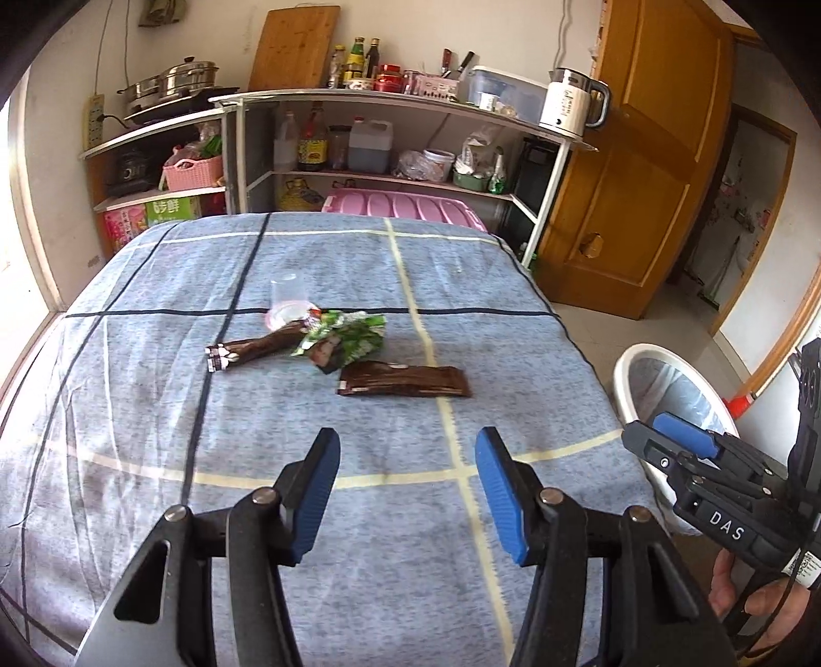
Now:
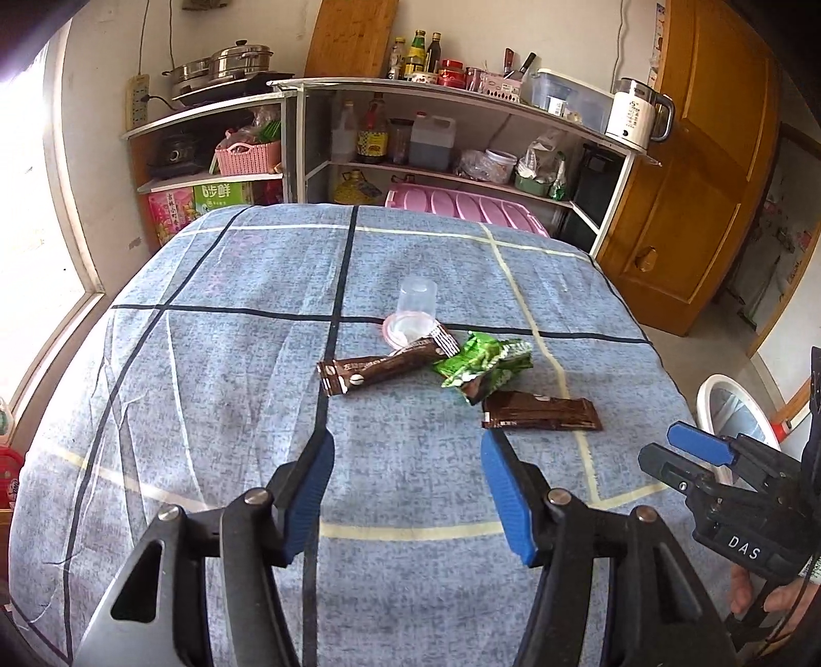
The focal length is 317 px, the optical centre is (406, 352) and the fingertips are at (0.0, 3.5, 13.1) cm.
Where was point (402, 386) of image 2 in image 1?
[272, 361]
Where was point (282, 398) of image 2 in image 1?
[180, 376]
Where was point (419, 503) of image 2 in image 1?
[273, 458]
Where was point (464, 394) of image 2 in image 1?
[316, 364]
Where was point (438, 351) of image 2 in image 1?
[303, 330]
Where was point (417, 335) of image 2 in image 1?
[291, 319]
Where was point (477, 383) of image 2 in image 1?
[327, 353]
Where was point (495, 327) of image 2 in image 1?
[371, 308]
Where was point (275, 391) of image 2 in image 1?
[175, 372]
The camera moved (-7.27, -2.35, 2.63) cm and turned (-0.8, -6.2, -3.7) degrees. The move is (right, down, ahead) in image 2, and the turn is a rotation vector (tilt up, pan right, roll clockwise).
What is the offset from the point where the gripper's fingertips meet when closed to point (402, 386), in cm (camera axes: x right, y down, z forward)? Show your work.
Match in image 1: (272, 361)
Lens distortion: too large to triangulate
Depth by eye ≈ 20.3 cm
Right of the camera = (x - centre x) × depth / focal length = (402 - 406) × 20.3 / 317 = -0.3 cm
Down from the camera = (y - centre y) × depth / focal length = (386 - 352) × 20.3 / 317 = 2.2 cm
Offset = (right, down, depth) - fingertips = (-0.3, 2.2, 20.3) - (0.0, 3.5, 13.1) = (-0.3, -1.3, 7.2) cm
Between the fingers? no
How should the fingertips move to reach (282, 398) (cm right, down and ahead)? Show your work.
Match in image 1: (180, 376)
Lens distortion: too large to triangulate
Depth by eye ≈ 18.6 cm
Right of the camera ≈ -7.7 cm
Down from the camera ≈ 2.8 cm
Offset = (right, down, depth) - fingertips = (-7.7, 2.8, 18.6) - (0.0, 3.5, 13.1) = (-7.7, -0.7, 5.5) cm
Between the fingers? no
